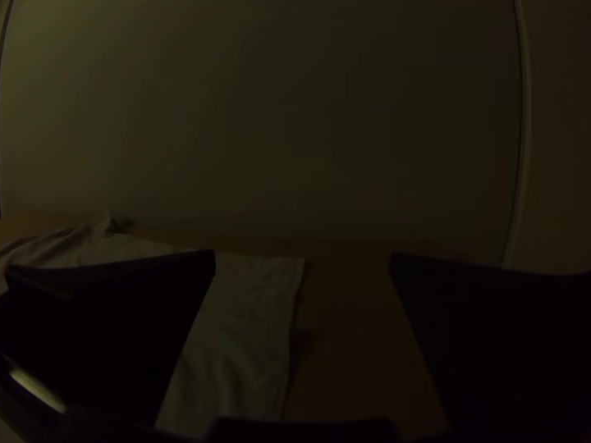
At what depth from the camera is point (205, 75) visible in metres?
0.512

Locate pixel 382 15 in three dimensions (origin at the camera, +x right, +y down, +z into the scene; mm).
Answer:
(180, -424, 449)

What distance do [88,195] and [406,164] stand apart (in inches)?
32.28

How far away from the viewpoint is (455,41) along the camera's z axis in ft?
1.497

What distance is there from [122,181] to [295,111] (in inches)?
18.13

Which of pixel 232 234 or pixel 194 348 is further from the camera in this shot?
pixel 232 234

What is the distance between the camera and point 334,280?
0.413 meters

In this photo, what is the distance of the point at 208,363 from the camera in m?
0.240

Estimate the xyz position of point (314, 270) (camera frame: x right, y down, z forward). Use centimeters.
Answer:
(3.0, 7.7, 44.1)

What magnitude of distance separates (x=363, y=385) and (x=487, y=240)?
1.942ft

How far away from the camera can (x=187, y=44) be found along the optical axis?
1.595 ft

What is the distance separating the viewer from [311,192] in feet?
1.930

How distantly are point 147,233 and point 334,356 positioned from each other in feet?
1.553

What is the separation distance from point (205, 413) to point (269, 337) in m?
0.115

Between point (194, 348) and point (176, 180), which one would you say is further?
point (176, 180)

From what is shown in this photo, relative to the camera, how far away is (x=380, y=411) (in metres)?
0.190

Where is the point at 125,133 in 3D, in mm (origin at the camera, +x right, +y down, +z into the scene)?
(-410, -199, 565)

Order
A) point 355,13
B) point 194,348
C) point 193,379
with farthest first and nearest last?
point 355,13 > point 194,348 > point 193,379

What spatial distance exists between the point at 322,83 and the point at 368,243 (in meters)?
0.332

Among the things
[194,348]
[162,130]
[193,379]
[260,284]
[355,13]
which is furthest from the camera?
[162,130]

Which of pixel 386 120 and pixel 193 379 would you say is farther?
pixel 386 120

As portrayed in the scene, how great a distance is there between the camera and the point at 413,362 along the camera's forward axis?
0.795ft

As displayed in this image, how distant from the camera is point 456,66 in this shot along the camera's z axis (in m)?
0.477
